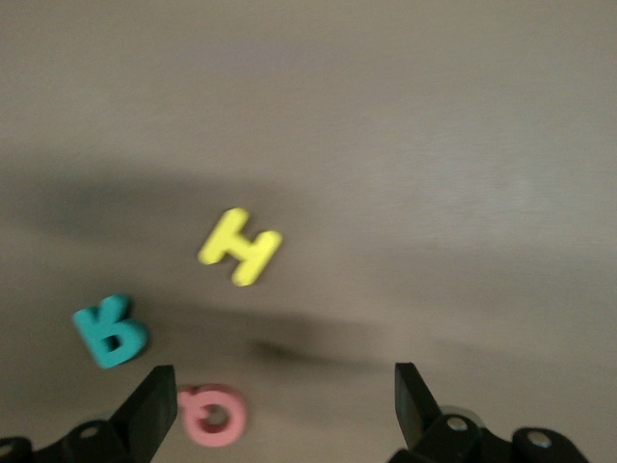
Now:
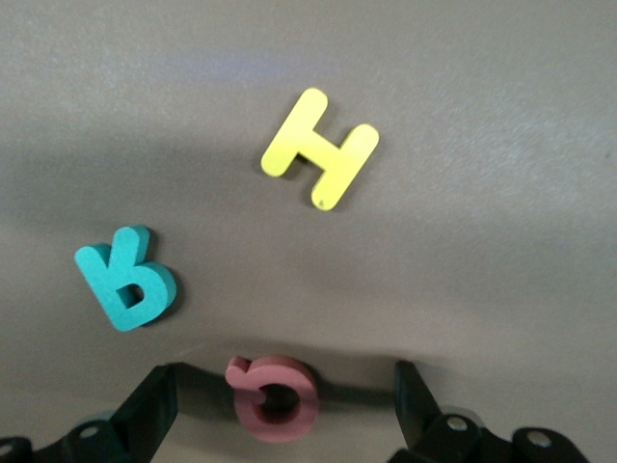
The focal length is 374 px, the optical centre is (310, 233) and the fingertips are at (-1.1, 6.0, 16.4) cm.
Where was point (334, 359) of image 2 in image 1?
[258, 386]
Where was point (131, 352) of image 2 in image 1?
[111, 383]
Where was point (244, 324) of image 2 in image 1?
[192, 362]
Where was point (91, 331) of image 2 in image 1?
[82, 368]
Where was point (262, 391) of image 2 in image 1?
[205, 409]
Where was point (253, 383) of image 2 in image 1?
[198, 404]
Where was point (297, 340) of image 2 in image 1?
[231, 373]
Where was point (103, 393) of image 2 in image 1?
[90, 413]
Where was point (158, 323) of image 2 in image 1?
[131, 362]
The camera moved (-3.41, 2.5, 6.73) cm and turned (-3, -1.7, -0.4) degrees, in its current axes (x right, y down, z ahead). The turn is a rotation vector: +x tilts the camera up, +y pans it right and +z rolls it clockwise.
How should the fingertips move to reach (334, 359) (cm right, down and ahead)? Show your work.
Match in image 1: (258, 386)
Lens distortion: small
With the camera's turn undone = (258, 386) rotated by (3, 1.7, 0.4) degrees = (269, 363)
Disparity in x = 269 - 334 = -65 px
Pixels from centre = 269 - 310 = -41 px
Depth = (focal length × move right - pixels from centre × move ahead) / disparity = (374 × (-3.41) - (-41) × 6.73) / (-65) = (-1275.34 - (-275.93)) / (-65) = -999.41 / (-65) = 15.4 cm
Right of the camera = (x - centre x) × depth / focal length = (334 - 310) × 15.4 / 374 = 1.0 cm
Down from the camera = (y - centre y) × depth / focal length = (359 - 233) × 15.4 / 374 = 5.2 cm
From the fingertips = (right, down, depth) - fingertips = (1.0, 5.2, 15.4) - (-1.1, 6.0, 16.4) = (2.1, -0.8, -1.0) cm
Between the fingers? maybe
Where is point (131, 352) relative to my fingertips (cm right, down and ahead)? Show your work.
Match in image 1: (111, 383)
Lens distortion: small
With the camera's turn undone = (111, 383) rotated by (3, 1.7, 0.4) degrees = (128, 357)
Disparity in y = 357 - 352 = 5 px, too small to triangulate
Depth by eye ≈ 14.8 cm
Right of the camera = (x - centre x) × depth / focal length = (131 - 310) × 14.8 / 374 = -7.1 cm
Down from the camera = (y - centre y) × depth / focal length = (352 - 233) × 14.8 / 374 = 4.7 cm
From the fingertips = (right, down, depth) - fingertips = (-7.1, 4.7, 14.8) - (-1.1, 6.0, 16.4) = (-6.0, -1.3, -1.6) cm
Between the fingers? no
